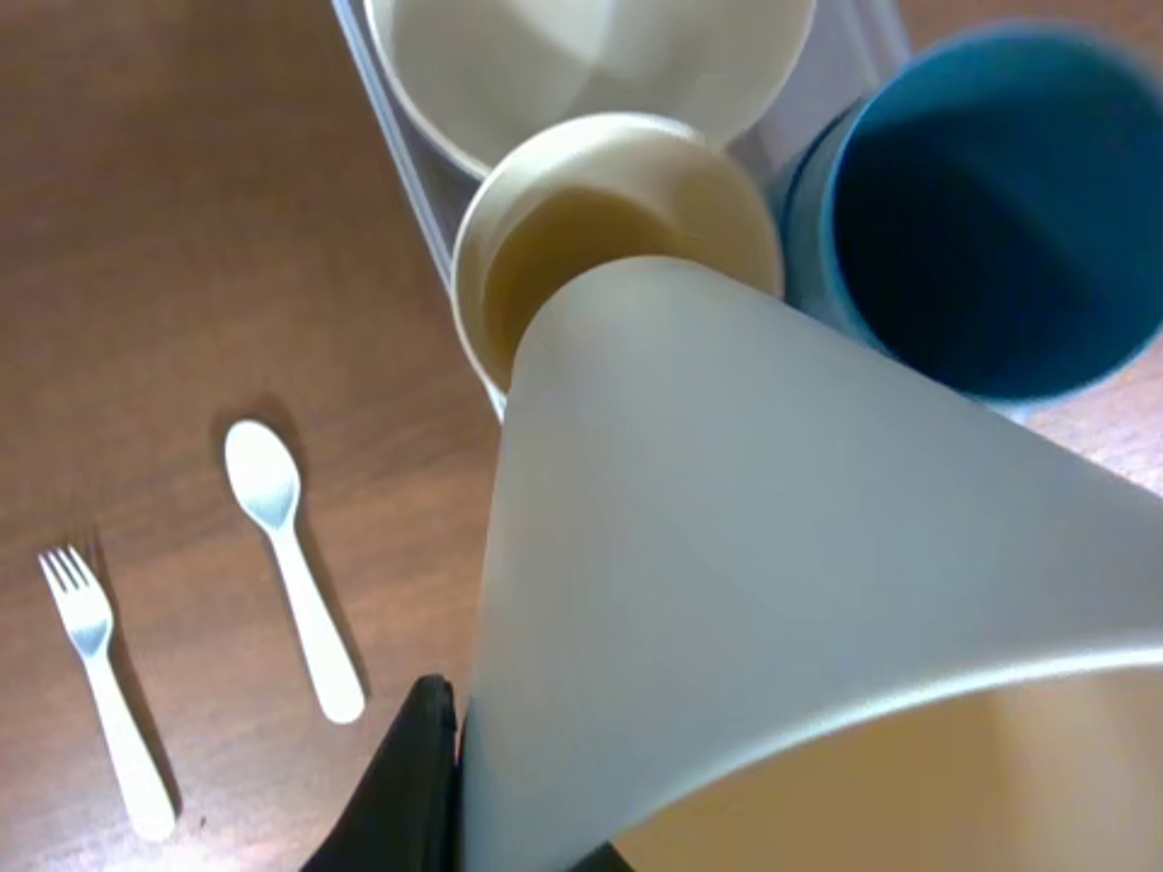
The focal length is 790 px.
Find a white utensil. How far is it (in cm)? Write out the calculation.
Location: (260, 463)
Endpoints: (243, 423), (360, 715)
Size in the image = sqrt((360 - 243)**2 + (715 - 423)**2) = 315 px
True size ~ 16.1 cm
Depth = focal length * true size / size in the image = 790 * 16.1 / 315 = 40.4 cm
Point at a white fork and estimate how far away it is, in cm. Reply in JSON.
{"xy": [71, 580], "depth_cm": 40.1}
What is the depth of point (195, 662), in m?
0.407
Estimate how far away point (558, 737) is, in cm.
6.7
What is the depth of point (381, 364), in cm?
39.3
